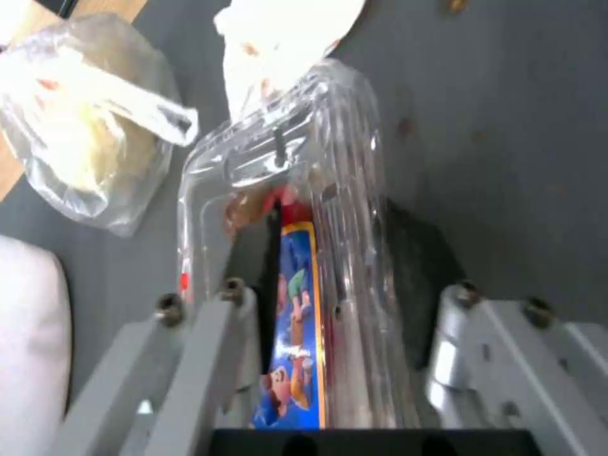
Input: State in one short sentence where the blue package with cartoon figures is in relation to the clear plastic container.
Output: The blue package is in the clear plastic container.
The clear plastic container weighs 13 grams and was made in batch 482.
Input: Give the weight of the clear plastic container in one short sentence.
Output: The clear plastic container weighs 13 grams.
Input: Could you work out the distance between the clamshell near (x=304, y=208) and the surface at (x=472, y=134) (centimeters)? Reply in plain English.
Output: Between the clamshell near (x=304, y=208) and the surface at (x=472, y=134), the distance is 7.2 cm.
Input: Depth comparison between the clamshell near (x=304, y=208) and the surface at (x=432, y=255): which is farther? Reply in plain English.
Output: Out of the clamshell near (x=304, y=208) and the surface at (x=432, y=255), the one further from the camera is the clamshell near (x=304, y=208).
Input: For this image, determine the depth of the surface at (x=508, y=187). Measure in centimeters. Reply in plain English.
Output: Measured from the camera, the surface at (x=508, y=187) is 11.5 cm away.
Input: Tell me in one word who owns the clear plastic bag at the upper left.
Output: Unknown
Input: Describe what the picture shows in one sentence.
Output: A gripper is positioned over a clear plastic container holding a colorful blue and red package, with a tied plastic bag and a crumpled white item nearby on a dark surface.
